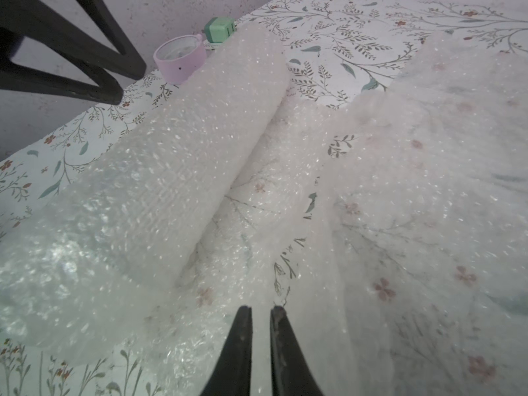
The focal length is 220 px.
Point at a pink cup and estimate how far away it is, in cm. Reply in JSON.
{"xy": [181, 55], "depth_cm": 36.8}
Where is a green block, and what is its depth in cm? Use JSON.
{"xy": [220, 26], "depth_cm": 40.3}
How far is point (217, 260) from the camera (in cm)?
18.9
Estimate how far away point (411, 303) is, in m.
0.15
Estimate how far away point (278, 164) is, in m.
0.24
